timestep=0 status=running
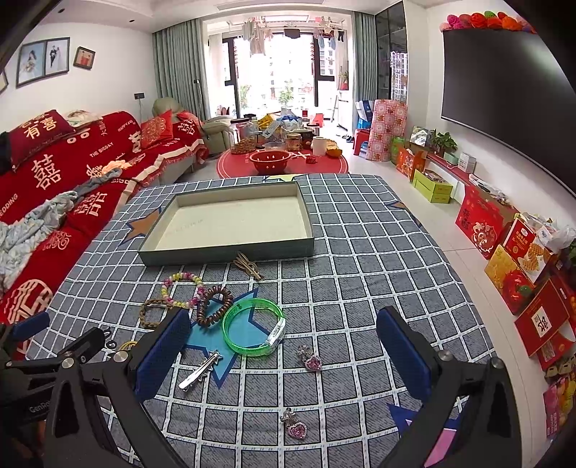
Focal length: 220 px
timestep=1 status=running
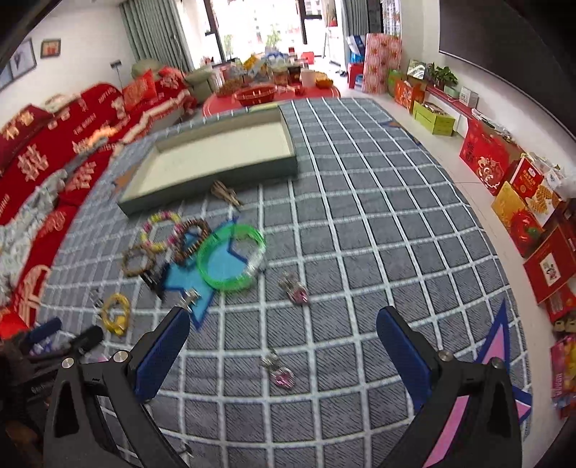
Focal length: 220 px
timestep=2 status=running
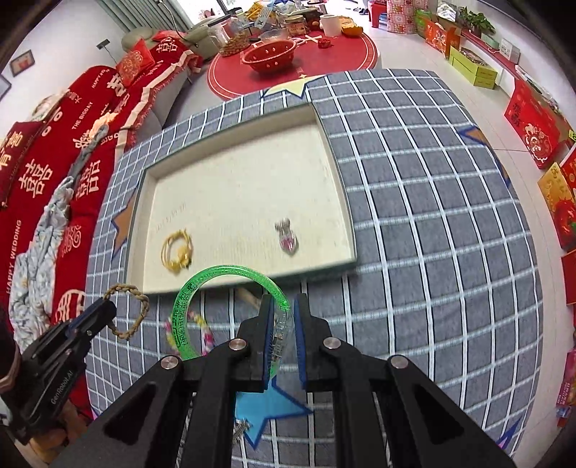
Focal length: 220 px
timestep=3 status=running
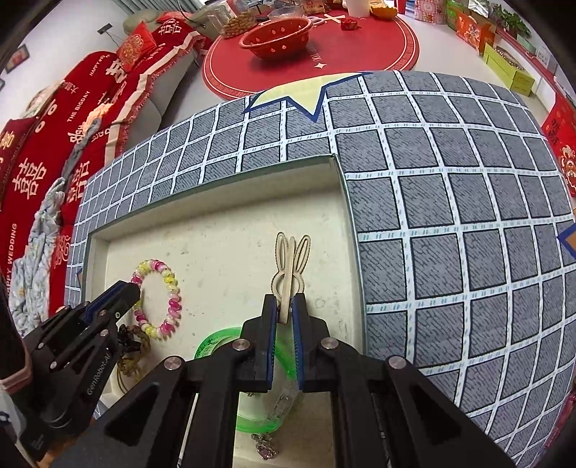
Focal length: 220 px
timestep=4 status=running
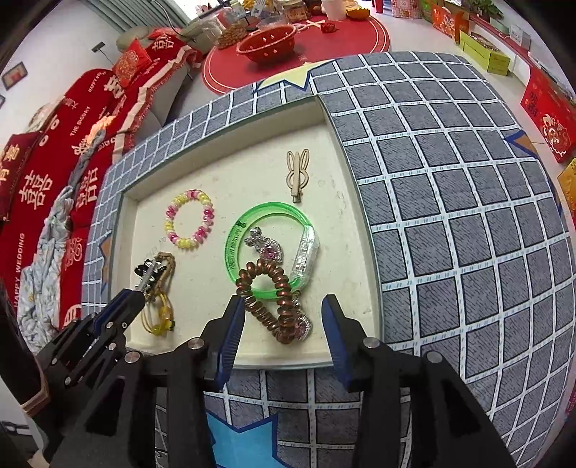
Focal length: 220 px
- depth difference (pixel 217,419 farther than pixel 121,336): 3.2 cm
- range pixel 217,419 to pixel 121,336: 11.8 cm
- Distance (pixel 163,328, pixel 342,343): 19.1 cm
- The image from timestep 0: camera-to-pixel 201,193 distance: 47.5 cm
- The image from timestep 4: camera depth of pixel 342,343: 7.7 cm
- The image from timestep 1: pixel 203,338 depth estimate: 17.8 cm
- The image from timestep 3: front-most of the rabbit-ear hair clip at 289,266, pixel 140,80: the rabbit-ear hair clip at 289,266
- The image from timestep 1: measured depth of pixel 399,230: 21.7 cm
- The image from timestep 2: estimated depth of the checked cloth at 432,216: 18.8 cm
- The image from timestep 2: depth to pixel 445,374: 13.9 cm
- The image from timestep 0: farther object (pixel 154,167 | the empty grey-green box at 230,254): pixel 154,167
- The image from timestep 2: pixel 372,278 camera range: 19.1 cm
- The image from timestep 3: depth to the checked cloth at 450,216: 11.1 cm
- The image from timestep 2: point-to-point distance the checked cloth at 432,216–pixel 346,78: 27.2 cm
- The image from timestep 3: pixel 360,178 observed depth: 13.7 cm
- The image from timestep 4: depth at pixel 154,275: 20.2 cm
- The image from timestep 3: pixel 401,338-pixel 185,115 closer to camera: pixel 401,338
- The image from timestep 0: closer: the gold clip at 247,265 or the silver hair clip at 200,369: the silver hair clip
